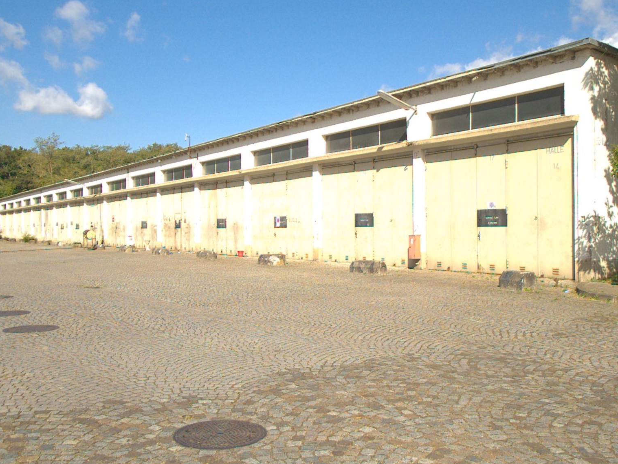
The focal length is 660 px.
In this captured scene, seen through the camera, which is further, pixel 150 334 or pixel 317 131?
pixel 317 131

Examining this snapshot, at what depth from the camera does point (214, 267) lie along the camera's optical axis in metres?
24.6

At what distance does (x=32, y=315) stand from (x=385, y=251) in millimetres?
13554

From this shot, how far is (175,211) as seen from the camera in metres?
39.5

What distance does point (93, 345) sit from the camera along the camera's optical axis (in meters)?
8.98

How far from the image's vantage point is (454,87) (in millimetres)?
19981

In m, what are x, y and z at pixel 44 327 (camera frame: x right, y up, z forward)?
(-4.29, -1.47, 10.66)

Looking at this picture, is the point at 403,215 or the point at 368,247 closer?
the point at 403,215

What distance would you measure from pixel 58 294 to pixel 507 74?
13.1 m

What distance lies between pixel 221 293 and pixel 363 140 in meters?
10.3

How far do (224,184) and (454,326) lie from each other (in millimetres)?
24738

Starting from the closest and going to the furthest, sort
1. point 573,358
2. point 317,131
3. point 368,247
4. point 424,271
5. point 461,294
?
point 573,358 → point 461,294 → point 424,271 → point 368,247 → point 317,131

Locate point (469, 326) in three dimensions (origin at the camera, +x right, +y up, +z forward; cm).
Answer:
(251, -141, 1032)

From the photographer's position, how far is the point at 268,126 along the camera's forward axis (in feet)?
94.7

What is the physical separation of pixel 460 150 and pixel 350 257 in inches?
259

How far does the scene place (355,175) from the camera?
24.5 metres

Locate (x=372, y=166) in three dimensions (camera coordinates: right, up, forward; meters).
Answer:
(2.27, 2.23, 23.56)

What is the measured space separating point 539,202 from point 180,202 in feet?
83.6

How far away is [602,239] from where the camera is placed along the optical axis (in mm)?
16338

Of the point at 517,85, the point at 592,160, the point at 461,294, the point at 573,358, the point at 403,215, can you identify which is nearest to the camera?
the point at 573,358

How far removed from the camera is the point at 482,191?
19.3m

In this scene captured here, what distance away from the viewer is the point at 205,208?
35.8 metres
